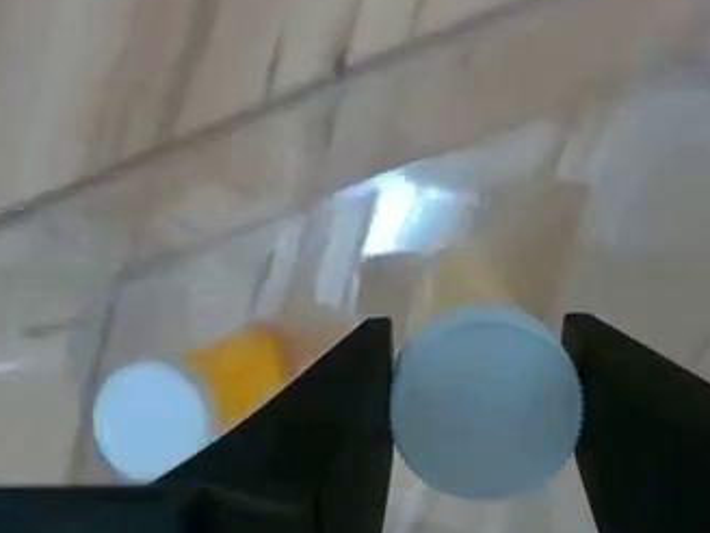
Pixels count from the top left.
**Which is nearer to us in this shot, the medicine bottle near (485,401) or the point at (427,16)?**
the medicine bottle near (485,401)

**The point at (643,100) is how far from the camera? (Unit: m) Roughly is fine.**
approximately 0.20 metres

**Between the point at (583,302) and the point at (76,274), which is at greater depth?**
the point at (76,274)

